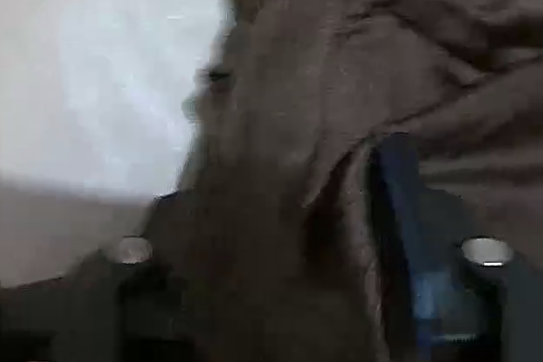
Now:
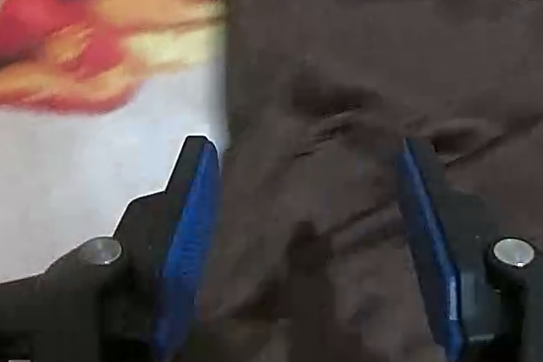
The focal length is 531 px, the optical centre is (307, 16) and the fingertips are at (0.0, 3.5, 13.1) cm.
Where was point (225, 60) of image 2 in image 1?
out of view
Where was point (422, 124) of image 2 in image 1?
[500, 5]
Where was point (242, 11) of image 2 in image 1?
out of view
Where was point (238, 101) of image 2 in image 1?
out of view
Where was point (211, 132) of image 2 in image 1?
[210, 1]
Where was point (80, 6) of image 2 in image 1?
out of view
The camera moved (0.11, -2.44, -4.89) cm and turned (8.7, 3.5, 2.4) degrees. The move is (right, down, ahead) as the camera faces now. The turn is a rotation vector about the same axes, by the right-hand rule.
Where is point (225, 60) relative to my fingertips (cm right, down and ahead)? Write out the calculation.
In image 1: out of view, so can't triangulate
Estimated depth ≈ 20.3 cm
Right of the camera = (x − centre x) × depth ÷ focal length = (225 − 307) × 20.3 ÷ 531 = -3.1 cm
Down from the camera = (y − centre y) × depth ÷ focal length = (60 − 16) × 20.3 ÷ 531 = 1.7 cm
From the fingertips = (right, down, depth) − fingertips = (-3.1, 1.7, 20.3) − (0.0, 3.5, 13.1) = (-3.1, -1.8, 7.2) cm
Would closing now pinch that exact spot? no
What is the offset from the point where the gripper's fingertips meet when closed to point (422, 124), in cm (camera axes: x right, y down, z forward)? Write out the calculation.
In image 1: (500, 5)
Lens distortion: too large to triangulate
Estimated depth ≈ 18.9 cm
Right of the camera ≈ 4.2 cm
Down from the camera ≈ 4.0 cm
From the fingertips = (right, down, depth) − fingertips = (4.2, 4.0, 18.9) − (0.0, 3.5, 13.1) = (4.2, 0.5, 5.8) cm
Would closing now pinch that exact spot? no
